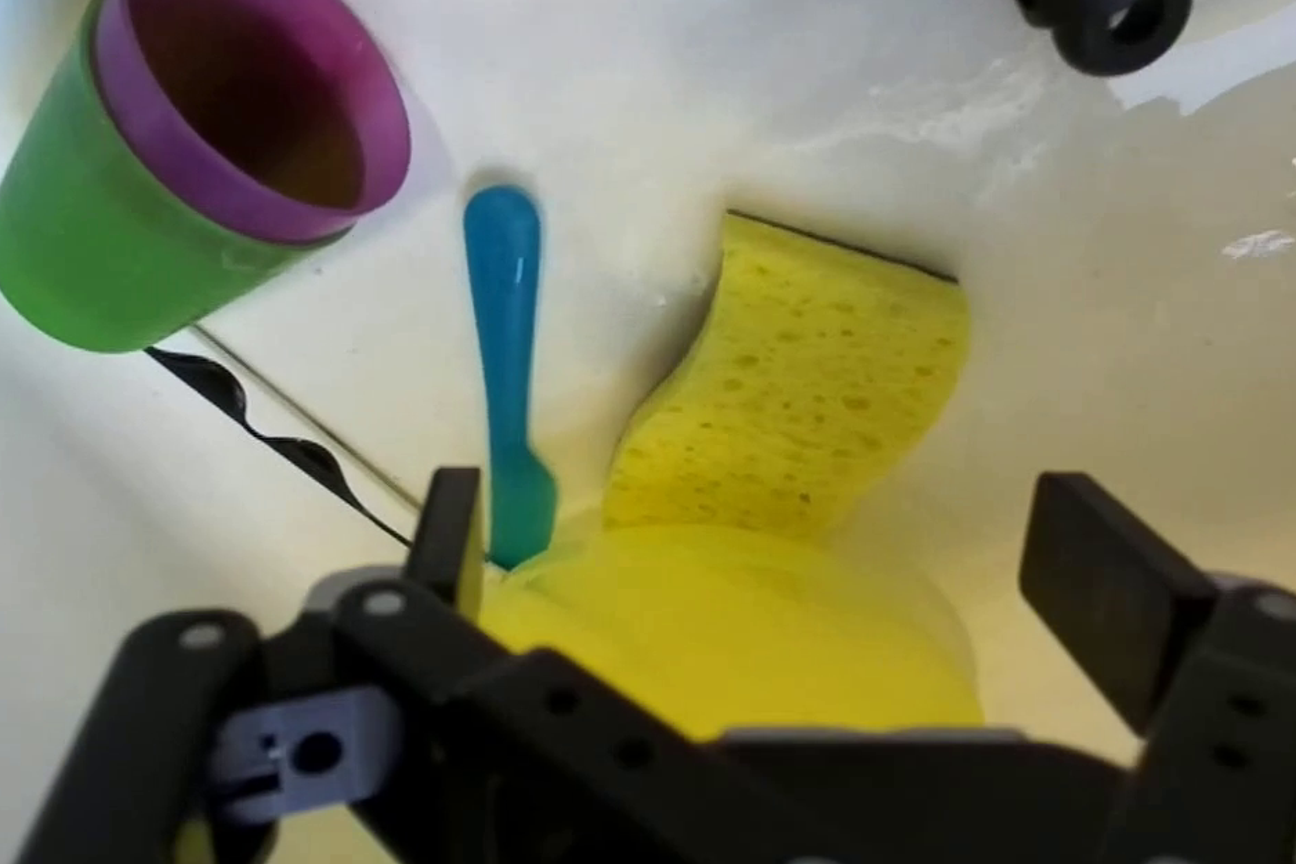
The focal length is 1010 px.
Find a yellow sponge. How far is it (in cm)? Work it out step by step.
Position in the image: (806, 391)
Edge pixels: (685, 359), (898, 459)
Span in the image = sqrt((898 - 685)^2 + (459 - 359)^2) = 235 px
Actual span ≈ 6.8 cm
Depth = focal length * actual span / span in the image = 1010 * 6.8 / 235 = 29.2 cm
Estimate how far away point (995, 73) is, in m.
0.251
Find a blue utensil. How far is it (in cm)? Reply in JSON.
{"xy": [499, 209], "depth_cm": 28.6}
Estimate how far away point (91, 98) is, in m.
0.215
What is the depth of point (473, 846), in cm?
9.8
